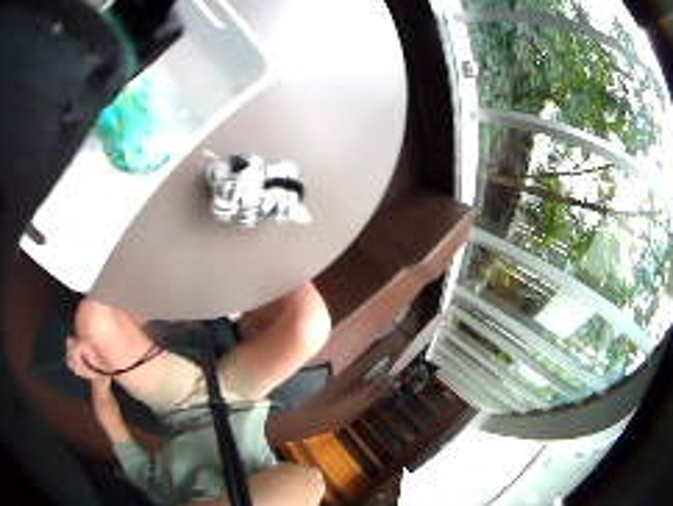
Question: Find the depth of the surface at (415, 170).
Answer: approx. 1.425 metres

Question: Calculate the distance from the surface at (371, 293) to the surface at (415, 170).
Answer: approx. 0.976 metres

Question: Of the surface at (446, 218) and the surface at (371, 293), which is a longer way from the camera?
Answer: the surface at (446, 218)

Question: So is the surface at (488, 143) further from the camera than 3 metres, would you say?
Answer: nope

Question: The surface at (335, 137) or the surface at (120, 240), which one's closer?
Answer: the surface at (120, 240)

